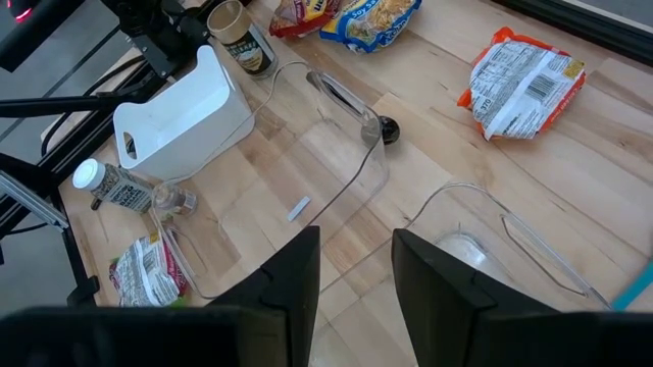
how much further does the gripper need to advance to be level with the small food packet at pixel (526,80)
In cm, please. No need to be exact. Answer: 28
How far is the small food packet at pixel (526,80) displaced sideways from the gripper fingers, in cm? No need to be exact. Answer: 21 right
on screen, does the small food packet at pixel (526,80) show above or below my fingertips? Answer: above
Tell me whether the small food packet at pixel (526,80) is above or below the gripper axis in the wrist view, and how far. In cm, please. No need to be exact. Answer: 4 up
